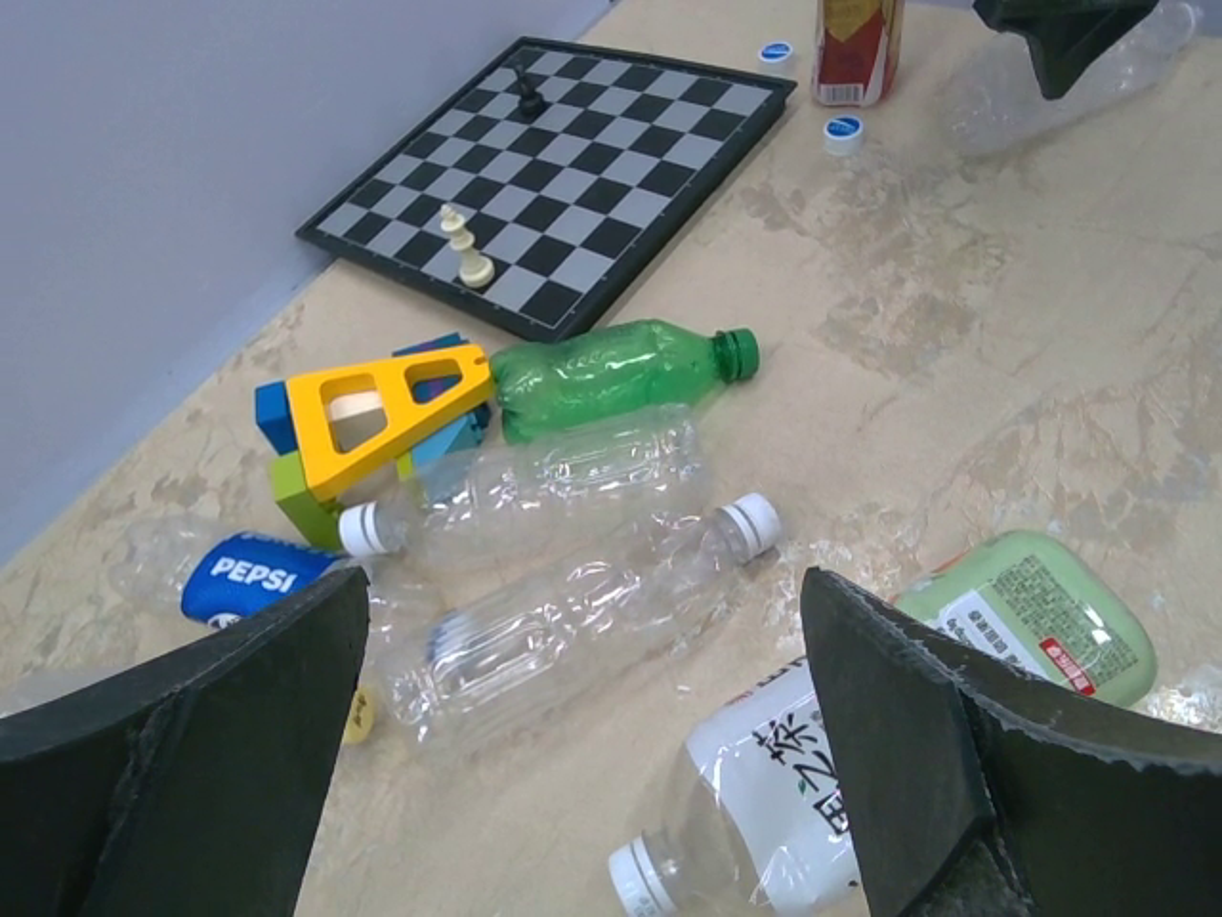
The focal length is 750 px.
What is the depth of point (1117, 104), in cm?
53.1
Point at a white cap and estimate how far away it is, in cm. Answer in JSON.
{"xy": [634, 877], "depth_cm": 28.7}
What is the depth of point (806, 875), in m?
0.262
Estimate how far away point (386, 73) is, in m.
0.654
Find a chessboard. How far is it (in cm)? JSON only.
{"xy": [575, 191], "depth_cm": 58.1}
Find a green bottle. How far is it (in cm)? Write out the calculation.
Location: (621, 367)
Edges: (499, 398), (754, 341)
Size in pixels = √((754 - 499)² + (398 - 341)²) = 261 px
Actual size ≈ 15.7 cm
Distance = focal length · actual size / size in pixels = 750 · 15.7 / 261 = 45.1 cm
